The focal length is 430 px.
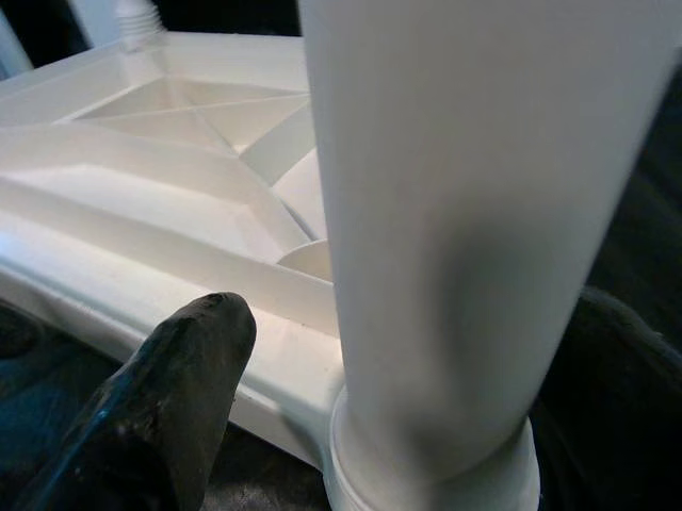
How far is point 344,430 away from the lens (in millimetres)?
91

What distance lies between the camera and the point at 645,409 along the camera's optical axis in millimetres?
62

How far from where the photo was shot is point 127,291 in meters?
0.165

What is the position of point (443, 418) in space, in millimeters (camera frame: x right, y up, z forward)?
(16, -26, 66)

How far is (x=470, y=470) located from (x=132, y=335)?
12.1cm

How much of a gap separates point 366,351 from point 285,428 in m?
0.067

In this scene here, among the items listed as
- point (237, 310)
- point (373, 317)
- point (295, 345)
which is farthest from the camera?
point (295, 345)

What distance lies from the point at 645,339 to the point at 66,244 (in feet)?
0.654

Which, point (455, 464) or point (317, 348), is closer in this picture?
point (455, 464)

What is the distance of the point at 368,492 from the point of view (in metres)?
0.082

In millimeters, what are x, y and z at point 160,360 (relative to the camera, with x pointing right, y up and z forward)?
(-29, -18, 69)

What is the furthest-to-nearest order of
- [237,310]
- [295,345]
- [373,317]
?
[295,345] > [237,310] > [373,317]

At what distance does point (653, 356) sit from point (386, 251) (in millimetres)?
47

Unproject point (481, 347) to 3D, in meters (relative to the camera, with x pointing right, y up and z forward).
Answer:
(0.018, -0.013, 0.057)

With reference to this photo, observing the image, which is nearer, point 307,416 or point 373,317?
point 373,317

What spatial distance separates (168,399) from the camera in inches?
2.44

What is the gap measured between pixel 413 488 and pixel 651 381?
0.042 m

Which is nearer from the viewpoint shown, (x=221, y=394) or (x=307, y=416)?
(x=221, y=394)

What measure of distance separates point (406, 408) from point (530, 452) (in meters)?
0.031

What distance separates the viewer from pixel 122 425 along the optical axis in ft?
0.185

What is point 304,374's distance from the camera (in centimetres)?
12.8

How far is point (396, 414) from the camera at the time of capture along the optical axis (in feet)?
0.230

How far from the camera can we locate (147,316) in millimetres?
155
